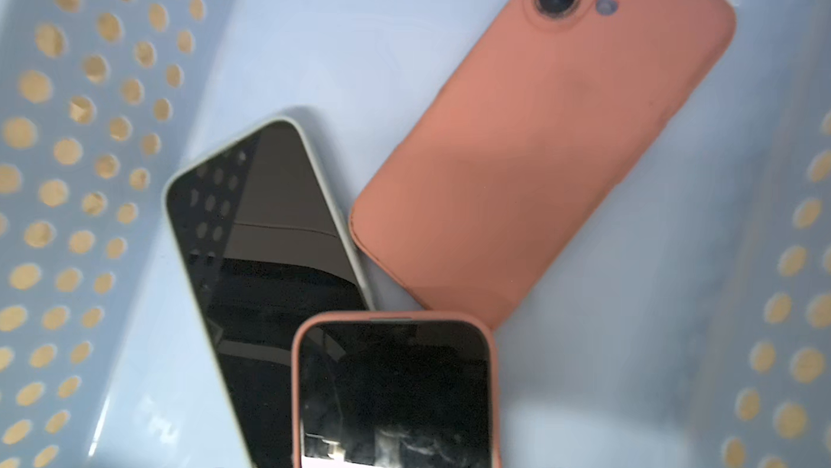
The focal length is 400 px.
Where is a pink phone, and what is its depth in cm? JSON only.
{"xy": [538, 146], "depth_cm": 15.3}
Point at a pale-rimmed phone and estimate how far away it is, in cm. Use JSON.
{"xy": [256, 275], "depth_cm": 17.2}
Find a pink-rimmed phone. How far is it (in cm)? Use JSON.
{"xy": [394, 460], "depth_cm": 14.7}
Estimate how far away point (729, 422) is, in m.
0.130
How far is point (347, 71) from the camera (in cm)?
18.1
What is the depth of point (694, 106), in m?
0.153
